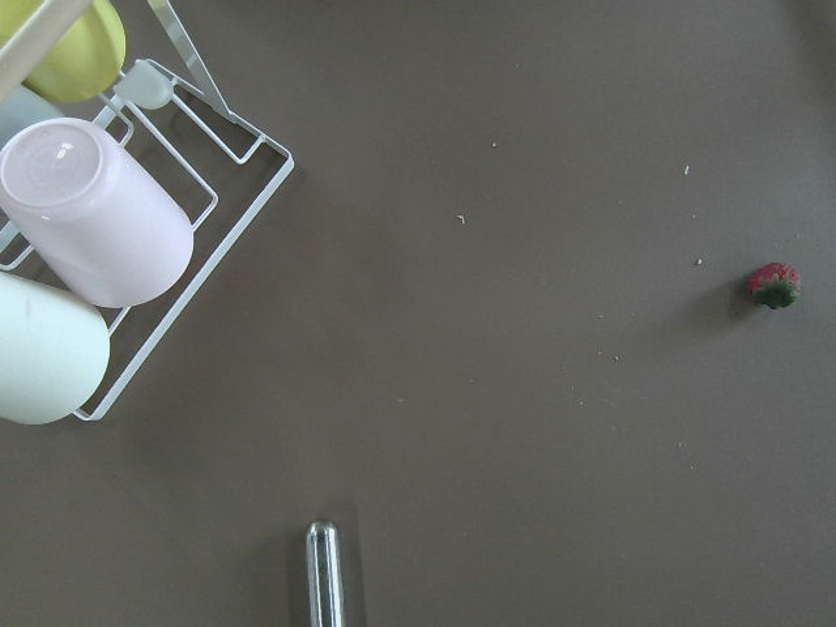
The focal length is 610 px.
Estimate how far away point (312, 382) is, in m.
0.418
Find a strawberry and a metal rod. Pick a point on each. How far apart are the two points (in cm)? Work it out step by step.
Strawberry: at (773, 286), depth ≈ 41.8 cm
Metal rod: at (323, 536), depth ≈ 38.8 cm
Difference in the image plane ≈ 34.6 cm
Depth difference = 41.8 − 38.8 = 3.0 cm
Straight-line distance = √(difference in the image plane² + depth difference²) = √(34.6² + 3.0²) = 34.7 cm
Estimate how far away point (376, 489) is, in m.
0.409
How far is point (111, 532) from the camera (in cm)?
39.6
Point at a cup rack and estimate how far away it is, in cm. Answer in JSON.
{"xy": [207, 92], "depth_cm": 41.2}
